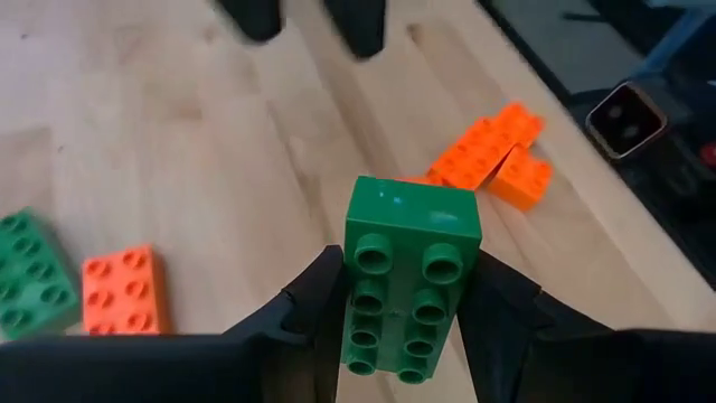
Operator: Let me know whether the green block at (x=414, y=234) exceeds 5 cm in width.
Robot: no
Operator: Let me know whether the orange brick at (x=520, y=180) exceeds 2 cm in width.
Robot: yes
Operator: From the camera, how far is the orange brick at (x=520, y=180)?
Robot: 23.8 cm
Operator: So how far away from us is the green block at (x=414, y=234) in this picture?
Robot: 8.4 cm
